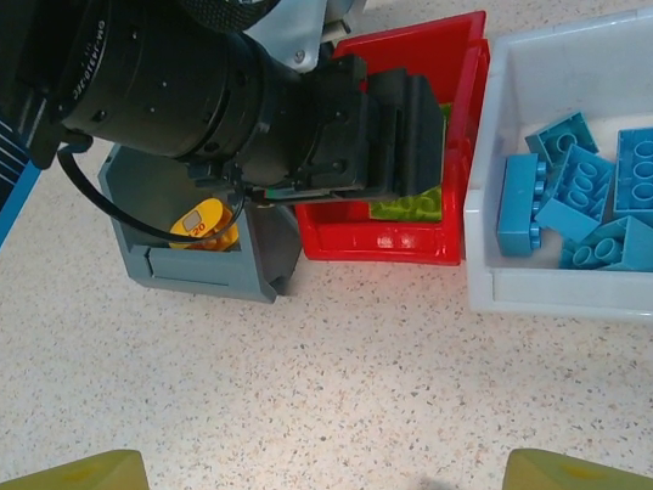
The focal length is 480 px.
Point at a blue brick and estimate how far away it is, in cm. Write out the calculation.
Pixel: (524, 173)
Endpoints: (517, 255), (525, 154)
Size in pixels = √((525 − 517)² + (255 − 154)²) = 101 px
Physical size ≈ 6.9 cm
Distance = focal length × physical size ÷ size in pixels = 480 × 6.9 ÷ 101 = 32.8 cm
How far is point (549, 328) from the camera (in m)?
0.299
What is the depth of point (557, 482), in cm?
7.4
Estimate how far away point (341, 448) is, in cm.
32.4
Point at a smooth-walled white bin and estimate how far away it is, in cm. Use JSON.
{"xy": [626, 69], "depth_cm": 30.4}
